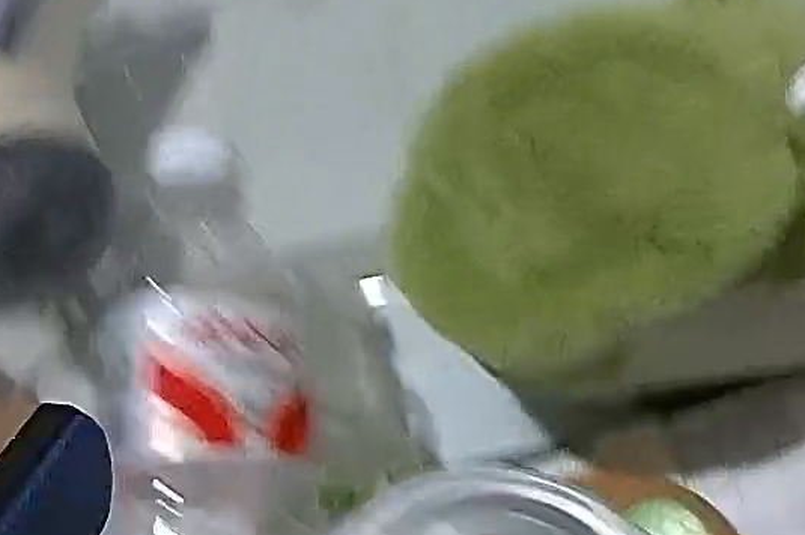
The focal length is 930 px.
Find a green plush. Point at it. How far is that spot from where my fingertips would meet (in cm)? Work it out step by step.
Where the fingertips would meet: pixel (514, 405), depth ≈ 12.9 cm
Green plush: pixel (610, 169), depth ≈ 21.2 cm
Forward = object depth - fingertip depth = 21.2 - 12.9 = 8.3 cm
Right of the fingertips ≈ 2.3 cm
Down from the fingertips ≈ -3.2 cm
Distance = √(forward² + right² + down²) = √(8.3² + 2.3² + (-3.2)²) = 9.2 cm
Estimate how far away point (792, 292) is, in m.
0.228
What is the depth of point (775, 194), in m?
0.205
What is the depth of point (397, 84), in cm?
46.5
